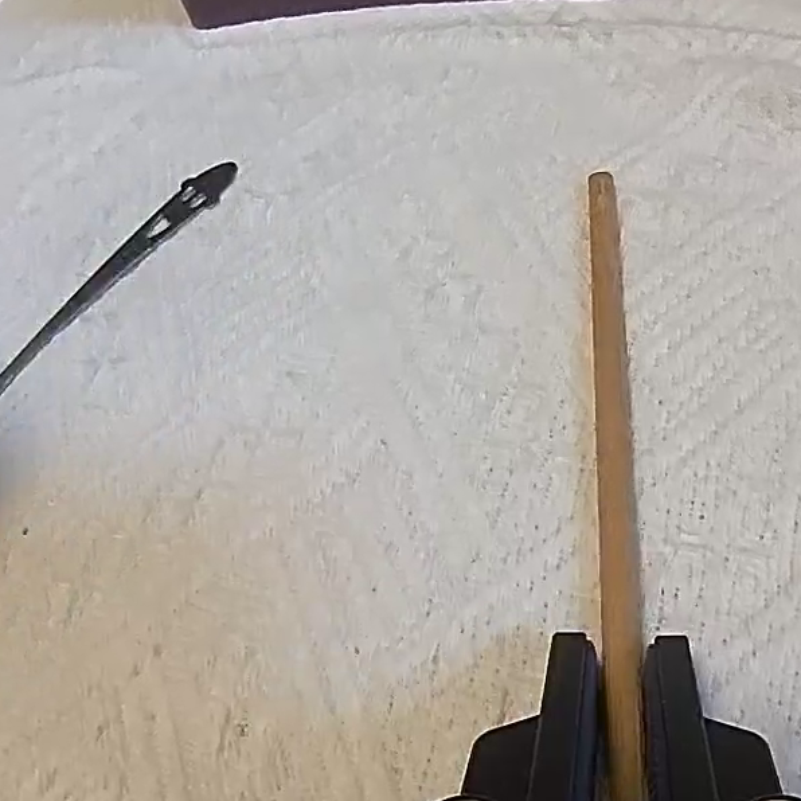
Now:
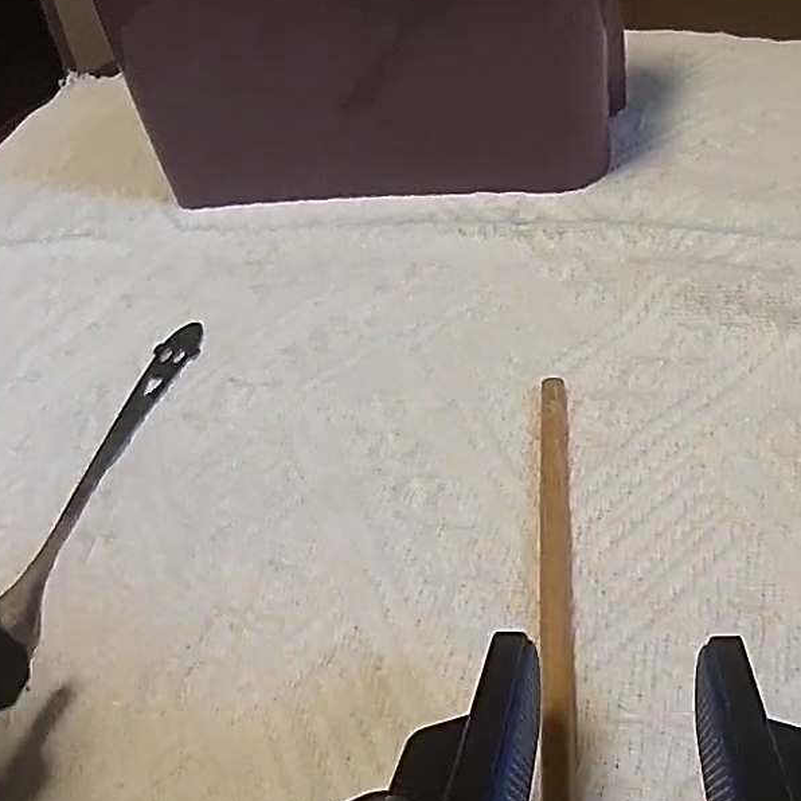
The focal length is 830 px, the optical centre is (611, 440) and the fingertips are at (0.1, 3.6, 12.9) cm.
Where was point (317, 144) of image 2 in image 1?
out of view
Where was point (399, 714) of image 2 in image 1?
[432, 536]
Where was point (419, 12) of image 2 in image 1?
out of view
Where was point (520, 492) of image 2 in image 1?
[566, 293]
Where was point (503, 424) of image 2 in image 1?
[547, 223]
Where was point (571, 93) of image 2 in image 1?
out of view
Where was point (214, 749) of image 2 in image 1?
[224, 578]
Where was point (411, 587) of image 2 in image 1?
[447, 396]
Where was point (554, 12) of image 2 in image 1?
out of view
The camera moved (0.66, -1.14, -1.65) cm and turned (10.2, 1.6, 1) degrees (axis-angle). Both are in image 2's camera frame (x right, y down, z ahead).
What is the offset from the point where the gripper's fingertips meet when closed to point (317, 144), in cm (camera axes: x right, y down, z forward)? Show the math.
Match in image 1: out of view, so can't triangulate
Estimated depth ≈ 26.6 cm
Right of the camera ≈ -10.4 cm
Down from the camera ≈ -10.4 cm
Offset = (right, down, depth) − fingertips = (-10.4, -10.4, 26.6) − (0.1, 3.6, 12.9) = (-10.5, -14.0, 13.7) cm
If I closed now, would that point be between the fingertips? no
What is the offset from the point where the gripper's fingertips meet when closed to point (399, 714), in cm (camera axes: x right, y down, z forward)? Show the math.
Match in image 1: (432, 536)
Lens distortion: too large to triangulate
Estimated depth ≈ 15.5 cm
Right of the camera ≈ -4.2 cm
Down from the camera ≈ 5.5 cm
Offset = (right, down, depth) − fingertips = (-4.2, 5.5, 15.5) − (0.1, 3.6, 12.9) = (-4.3, 1.9, 2.6) cm
If I closed now, would that point be between the fingertips? no
